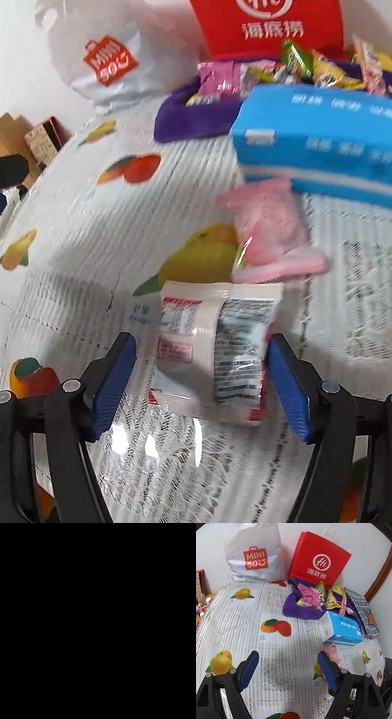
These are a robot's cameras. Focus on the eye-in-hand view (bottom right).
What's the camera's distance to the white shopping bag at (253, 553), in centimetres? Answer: 24.4
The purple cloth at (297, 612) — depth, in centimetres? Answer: 27.6
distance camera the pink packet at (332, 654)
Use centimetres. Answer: 22.1
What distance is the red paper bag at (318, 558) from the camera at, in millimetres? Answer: 325
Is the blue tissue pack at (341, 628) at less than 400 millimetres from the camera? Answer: Yes.
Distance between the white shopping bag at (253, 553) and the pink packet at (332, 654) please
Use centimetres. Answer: 41.2
